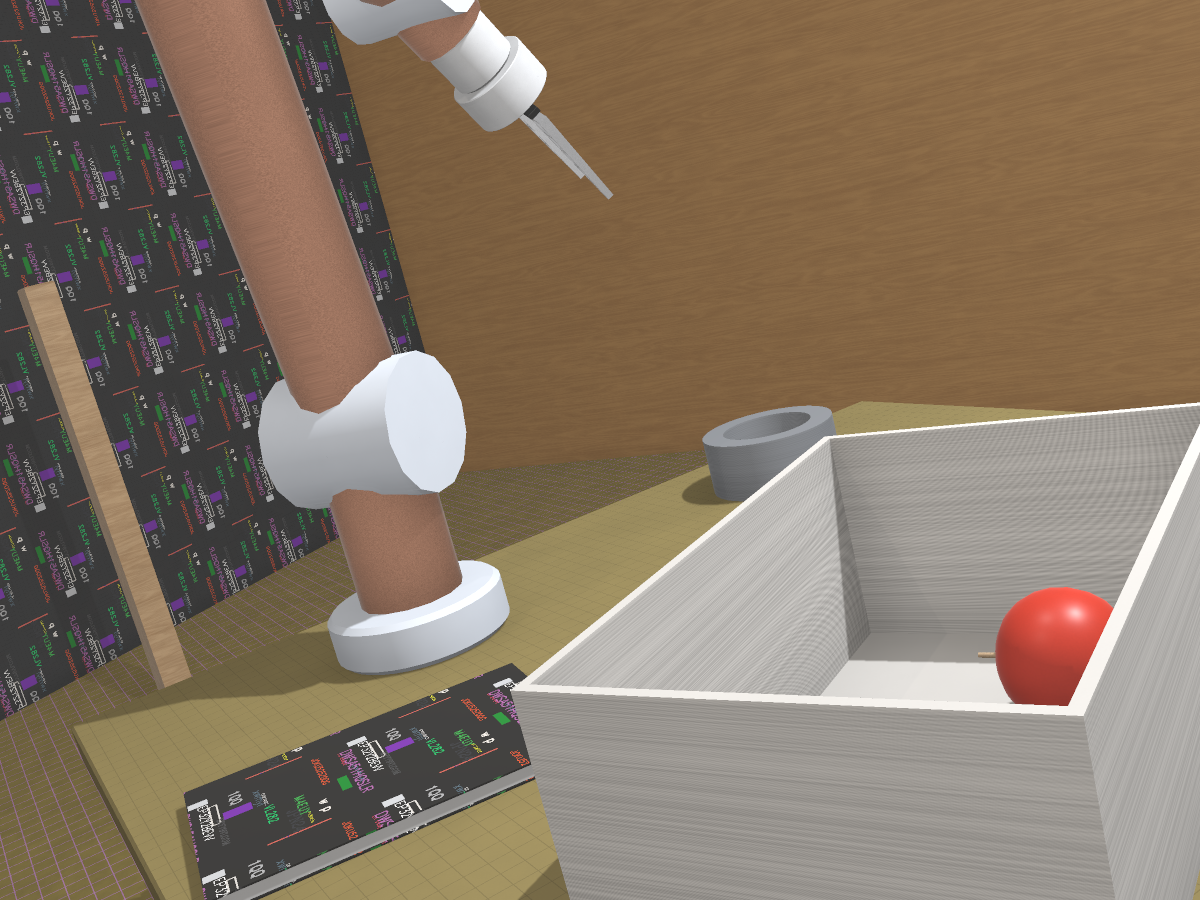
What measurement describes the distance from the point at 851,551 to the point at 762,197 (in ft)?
11.284

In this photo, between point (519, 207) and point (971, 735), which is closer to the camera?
point (971, 735)

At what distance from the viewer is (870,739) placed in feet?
1.221

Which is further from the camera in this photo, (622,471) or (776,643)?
(622,471)

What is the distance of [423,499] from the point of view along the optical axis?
2.784 ft

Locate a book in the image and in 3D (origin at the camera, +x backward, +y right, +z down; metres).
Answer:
(358,788), at (-0.658, -0.129, 0.181)

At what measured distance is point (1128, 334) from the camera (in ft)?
11.615

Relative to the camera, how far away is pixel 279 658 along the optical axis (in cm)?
92.9

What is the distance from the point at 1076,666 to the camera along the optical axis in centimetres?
52.3

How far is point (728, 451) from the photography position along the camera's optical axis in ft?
3.339

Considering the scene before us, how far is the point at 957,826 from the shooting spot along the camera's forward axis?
0.366m

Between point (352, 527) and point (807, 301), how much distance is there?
3.339 metres

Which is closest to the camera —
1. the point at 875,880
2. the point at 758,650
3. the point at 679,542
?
the point at 875,880

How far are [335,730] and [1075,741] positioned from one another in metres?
0.530

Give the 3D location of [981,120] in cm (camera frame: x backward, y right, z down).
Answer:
(-356.4, 110.3, -95.2)

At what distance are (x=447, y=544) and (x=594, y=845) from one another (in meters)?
0.438

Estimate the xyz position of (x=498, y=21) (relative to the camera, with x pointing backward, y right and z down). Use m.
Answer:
(-4.300, -0.354, -1.494)

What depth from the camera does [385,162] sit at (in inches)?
187.49
